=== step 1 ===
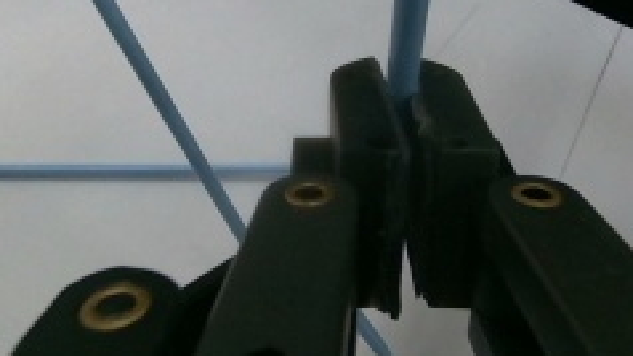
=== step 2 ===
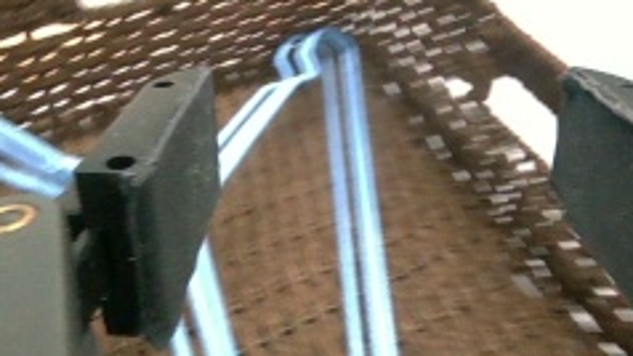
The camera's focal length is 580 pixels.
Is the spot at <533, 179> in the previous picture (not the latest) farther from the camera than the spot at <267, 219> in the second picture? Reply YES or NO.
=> NO
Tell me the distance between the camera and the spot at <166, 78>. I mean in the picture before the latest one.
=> Roughly 29 cm
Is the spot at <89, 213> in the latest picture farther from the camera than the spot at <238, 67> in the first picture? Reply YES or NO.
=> NO
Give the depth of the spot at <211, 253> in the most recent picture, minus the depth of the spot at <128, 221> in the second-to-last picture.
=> 6 cm
